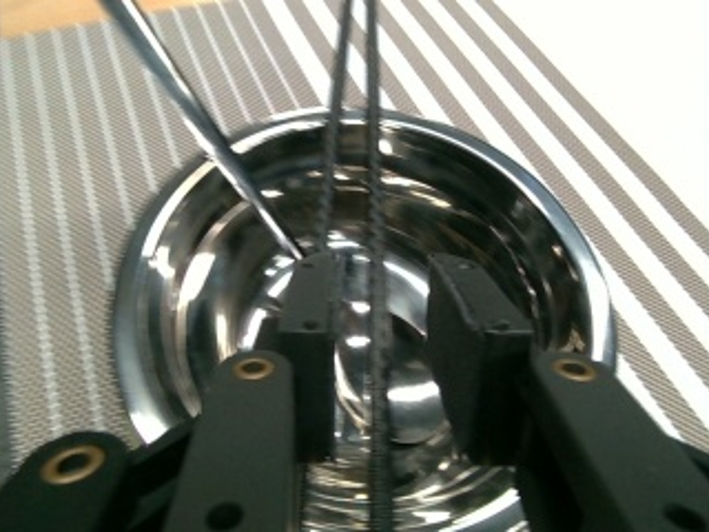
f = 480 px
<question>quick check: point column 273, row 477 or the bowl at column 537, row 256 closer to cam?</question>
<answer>point column 273, row 477</answer>
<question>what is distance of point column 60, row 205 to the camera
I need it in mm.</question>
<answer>198mm</answer>
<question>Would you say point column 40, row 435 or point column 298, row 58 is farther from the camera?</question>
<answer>point column 298, row 58</answer>
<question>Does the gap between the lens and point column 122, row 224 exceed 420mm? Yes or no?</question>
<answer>no</answer>
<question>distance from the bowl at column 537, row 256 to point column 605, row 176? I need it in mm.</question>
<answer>108mm</answer>
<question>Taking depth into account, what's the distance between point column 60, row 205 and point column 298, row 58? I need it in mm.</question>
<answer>139mm</answer>
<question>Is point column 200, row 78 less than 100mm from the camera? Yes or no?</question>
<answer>no</answer>
